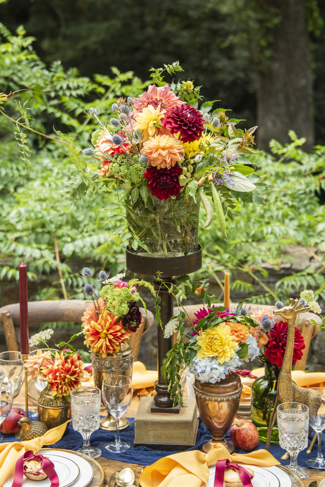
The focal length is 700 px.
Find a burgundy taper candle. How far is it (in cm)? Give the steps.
Pixel: (24, 307)
Edges: (23, 262), (25, 353)
Apparent size = √((25 - 23)² + (353 - 262)²) = 91 px
True size ≈ 24.5 cm
Distance from the camera = focal length · true size / apparent size = 700 · 24.5 / 91 = 188.5 cm
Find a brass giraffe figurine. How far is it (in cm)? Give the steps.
Pixel: (286, 370)
Edges: (268, 451), (293, 300)
Apparent size = √((293 - 268)² + (451 - 300)²) = 153 px
True size ≈ 38.6 cm
Distance from the camera = focal length · true size / apparent size = 700 · 38.6 / 153 = 176.6 cm
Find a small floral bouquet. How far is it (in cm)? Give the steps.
Pixel: (210, 345)
Edges: (163, 372), (255, 320)
Apparent size = √((255 - 163)² + (372 - 320)²) = 106 px
True size ≈ 26.4 cm
Distance from the camera = focal length · true size / apparent size = 700 · 26.4 / 106 = 174.3 cm
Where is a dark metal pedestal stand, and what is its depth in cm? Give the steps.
Pixel: (165, 306)
Edges: (163, 411), (164, 258)
Apparent size = √((164 - 163)² + (411 - 258)²) = 153 px
True size ≈ 39.8 cm
Distance from the camera = focal length · true size / apparent size = 700 · 39.8 / 153 = 182.1 cm
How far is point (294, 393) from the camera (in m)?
1.763
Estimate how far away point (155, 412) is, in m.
1.854
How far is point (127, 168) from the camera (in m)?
1.693
